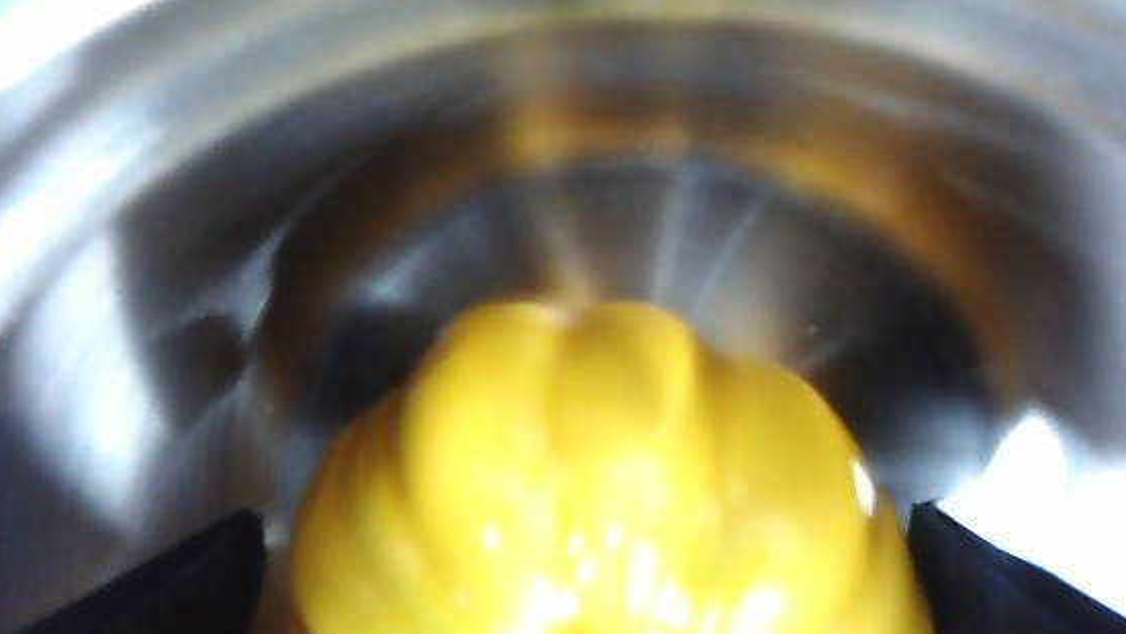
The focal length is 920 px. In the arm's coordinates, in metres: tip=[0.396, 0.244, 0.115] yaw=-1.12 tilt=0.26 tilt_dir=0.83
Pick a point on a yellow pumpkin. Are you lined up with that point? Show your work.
Yellow pumpkin: pixel (610, 522)
Where the gripper would land: (592, 538)
Offset right in the image ≈ 0.004 m
Offset up in the image ≈ 0.013 m
Image right, in the arm's axes = (cos(yaw), sin(yaw)) = (cos(-1.12), sin(-1.12)) = (0.436, -0.900)
Image up, in the arm's axes = (-sin(yaw), cos(yaw)) = (0.900, 0.436)
Move = offset right × image right + offset up × image up = 0.004 × (0.436, -0.900) + 0.013 × (0.900, 0.436) = (0.013, 0.002) m
Target = tip + move = (0.396, 0.244) + (0.013, 0.002) = (0.409, 0.246) m
Distance to move = √(0.013² + 0.002²) = 0.013 m
Lined up (within 0.02 m)? 0.013 < 0.02, so yes
